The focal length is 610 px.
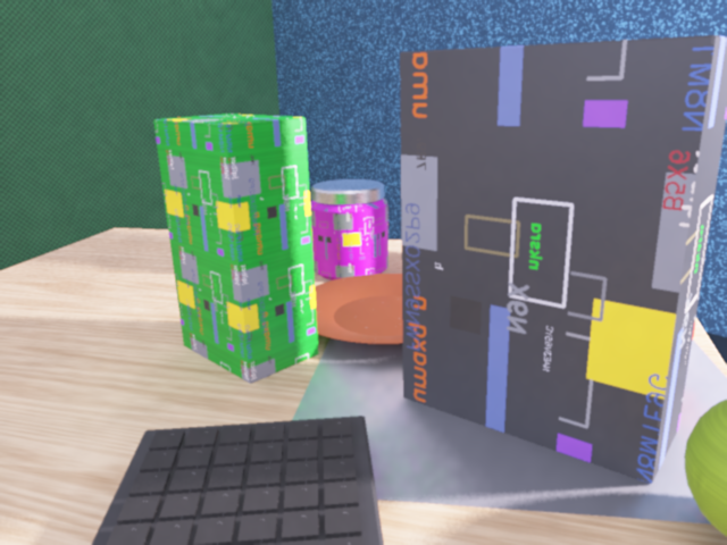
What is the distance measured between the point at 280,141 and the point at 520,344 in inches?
8.06

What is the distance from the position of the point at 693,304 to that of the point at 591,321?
0.061 m

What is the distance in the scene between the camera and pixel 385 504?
0.308 m

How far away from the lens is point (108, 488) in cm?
32.6

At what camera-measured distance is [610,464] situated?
32.7 centimetres

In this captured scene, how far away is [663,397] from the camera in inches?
11.81

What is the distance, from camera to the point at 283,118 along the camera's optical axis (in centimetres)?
40.9

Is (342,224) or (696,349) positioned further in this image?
(342,224)

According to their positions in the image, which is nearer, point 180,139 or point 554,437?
point 554,437

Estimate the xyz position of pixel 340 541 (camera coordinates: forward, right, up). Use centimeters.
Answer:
(26.1, -1.0, -11.6)

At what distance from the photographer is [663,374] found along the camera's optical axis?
29.7 cm

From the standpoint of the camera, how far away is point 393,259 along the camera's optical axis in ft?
2.338

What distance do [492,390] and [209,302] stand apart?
0.702 ft

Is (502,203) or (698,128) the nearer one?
(698,128)

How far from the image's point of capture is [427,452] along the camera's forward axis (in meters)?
0.349

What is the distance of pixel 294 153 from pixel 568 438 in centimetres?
25.1

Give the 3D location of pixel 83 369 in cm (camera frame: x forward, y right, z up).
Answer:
(46.3, -21.4, -7.4)
